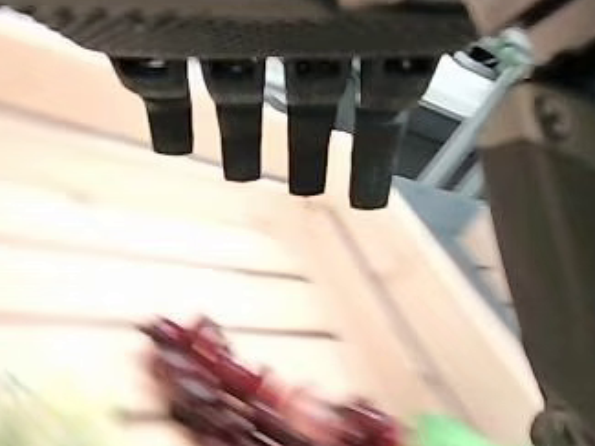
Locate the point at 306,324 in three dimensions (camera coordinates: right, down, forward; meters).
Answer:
(0.007, 0.080, 0.437)

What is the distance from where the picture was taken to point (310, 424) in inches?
12.25

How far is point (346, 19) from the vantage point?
7.2 centimetres

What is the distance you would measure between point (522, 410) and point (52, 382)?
274 mm

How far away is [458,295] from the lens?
0.396m

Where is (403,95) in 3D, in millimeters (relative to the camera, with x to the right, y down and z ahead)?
(21, -26, 115)

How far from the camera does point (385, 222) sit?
45.5 cm

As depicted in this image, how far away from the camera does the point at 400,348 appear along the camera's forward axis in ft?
1.376

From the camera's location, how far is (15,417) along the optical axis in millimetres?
257

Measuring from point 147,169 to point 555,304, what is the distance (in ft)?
1.228

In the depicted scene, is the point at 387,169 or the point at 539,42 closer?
the point at 539,42

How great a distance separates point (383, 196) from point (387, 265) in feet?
0.979

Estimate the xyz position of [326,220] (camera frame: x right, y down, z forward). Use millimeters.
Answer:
(25, -3, 498)

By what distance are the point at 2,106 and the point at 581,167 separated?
37.8 centimetres

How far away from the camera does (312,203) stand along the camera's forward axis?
488mm

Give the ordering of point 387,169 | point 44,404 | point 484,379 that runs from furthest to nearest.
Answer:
1. point 484,379
2. point 44,404
3. point 387,169

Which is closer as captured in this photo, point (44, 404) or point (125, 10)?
point (125, 10)

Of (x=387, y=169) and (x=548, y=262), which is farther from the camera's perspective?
(x=387, y=169)

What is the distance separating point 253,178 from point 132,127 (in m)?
0.266

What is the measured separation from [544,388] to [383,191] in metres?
0.072

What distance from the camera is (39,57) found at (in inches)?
13.83

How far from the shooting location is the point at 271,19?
0.223ft

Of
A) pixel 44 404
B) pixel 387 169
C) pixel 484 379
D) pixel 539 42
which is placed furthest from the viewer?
pixel 484 379
